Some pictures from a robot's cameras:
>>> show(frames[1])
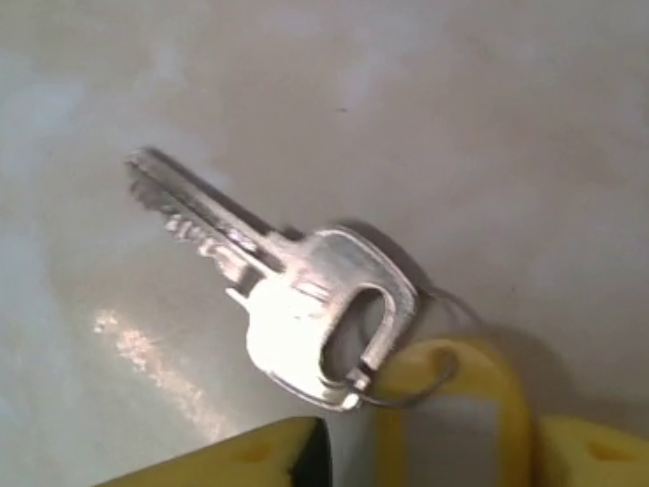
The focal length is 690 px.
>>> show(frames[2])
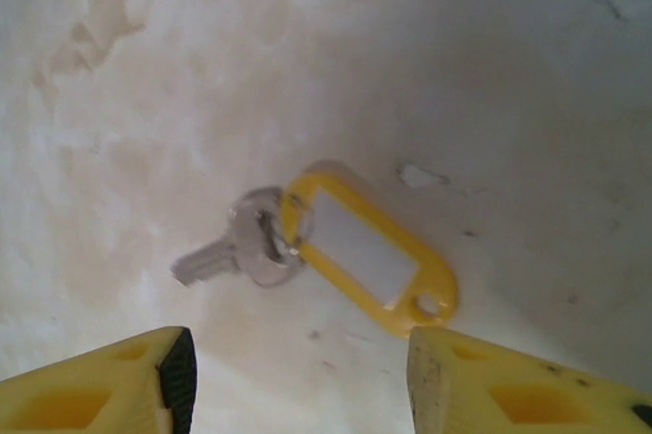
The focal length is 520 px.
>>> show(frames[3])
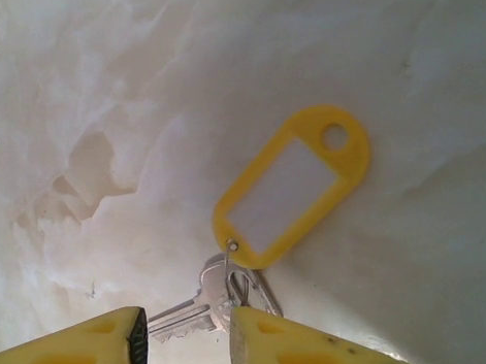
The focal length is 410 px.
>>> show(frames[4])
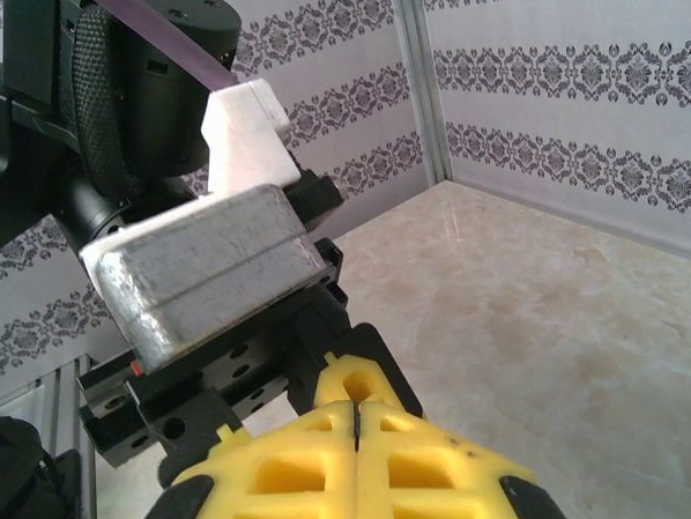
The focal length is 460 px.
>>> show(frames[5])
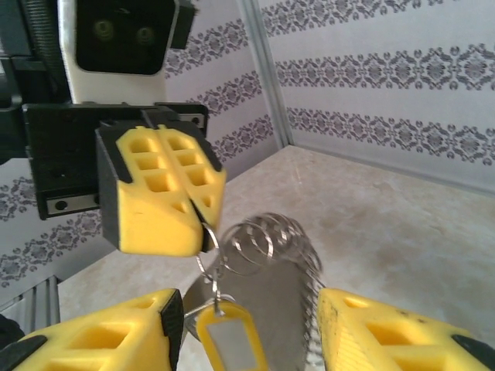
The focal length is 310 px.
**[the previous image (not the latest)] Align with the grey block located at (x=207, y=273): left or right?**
left

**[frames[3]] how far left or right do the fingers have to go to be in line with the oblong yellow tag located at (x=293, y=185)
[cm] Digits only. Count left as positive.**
-2.6

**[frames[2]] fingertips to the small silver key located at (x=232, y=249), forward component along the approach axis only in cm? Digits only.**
5.4

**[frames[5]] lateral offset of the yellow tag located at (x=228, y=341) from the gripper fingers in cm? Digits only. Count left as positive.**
0.8

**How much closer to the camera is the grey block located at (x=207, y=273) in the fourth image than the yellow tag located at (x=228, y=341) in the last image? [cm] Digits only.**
2.7

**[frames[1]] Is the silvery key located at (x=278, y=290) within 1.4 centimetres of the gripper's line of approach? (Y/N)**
N

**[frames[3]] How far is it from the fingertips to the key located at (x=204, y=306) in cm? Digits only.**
3.2

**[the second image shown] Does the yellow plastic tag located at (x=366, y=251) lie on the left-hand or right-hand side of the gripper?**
right

